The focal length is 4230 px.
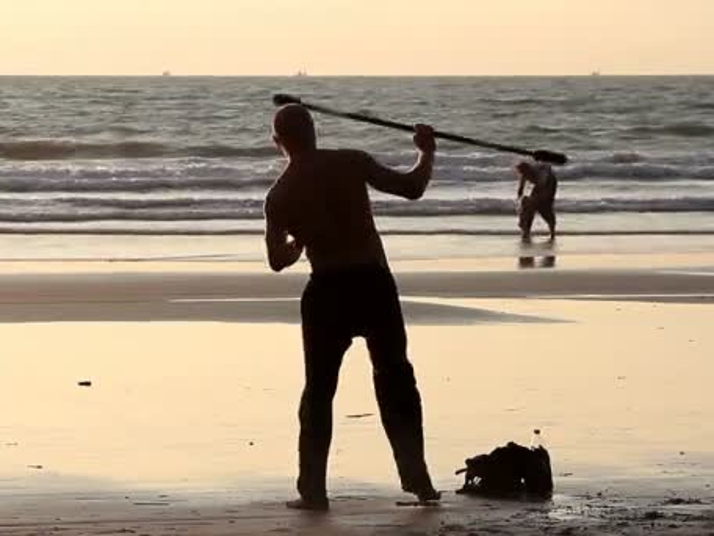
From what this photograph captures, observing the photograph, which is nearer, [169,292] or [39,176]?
[169,292]

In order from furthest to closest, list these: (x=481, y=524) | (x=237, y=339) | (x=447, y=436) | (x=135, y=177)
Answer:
(x=135, y=177) → (x=237, y=339) → (x=447, y=436) → (x=481, y=524)

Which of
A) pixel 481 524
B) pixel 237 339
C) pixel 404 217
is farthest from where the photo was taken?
pixel 404 217

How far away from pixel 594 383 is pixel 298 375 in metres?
1.61

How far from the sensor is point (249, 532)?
14.1 meters

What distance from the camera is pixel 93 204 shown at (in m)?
57.0

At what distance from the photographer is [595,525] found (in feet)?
46.7

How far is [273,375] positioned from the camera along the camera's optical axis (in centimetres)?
2218

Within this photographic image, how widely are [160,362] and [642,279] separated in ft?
40.1

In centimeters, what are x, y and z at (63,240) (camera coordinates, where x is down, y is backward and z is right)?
(-29, -4534, -315)

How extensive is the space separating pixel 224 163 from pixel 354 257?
63.3 metres

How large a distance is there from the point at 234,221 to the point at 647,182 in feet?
63.0

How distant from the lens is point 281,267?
15123 mm

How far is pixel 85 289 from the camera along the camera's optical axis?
33.2 metres

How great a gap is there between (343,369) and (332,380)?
6994 millimetres

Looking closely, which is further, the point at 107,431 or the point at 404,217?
the point at 404,217

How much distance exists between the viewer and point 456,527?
14.2 m

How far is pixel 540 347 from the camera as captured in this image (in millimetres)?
24888

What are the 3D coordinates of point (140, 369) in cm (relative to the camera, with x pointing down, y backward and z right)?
(54, -2279, -117)

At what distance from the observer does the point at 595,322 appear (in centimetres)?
2796

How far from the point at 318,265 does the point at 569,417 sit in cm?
421

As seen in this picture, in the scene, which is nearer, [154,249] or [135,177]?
[154,249]

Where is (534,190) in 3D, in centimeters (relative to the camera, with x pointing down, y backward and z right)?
(-83, -4546, 191)
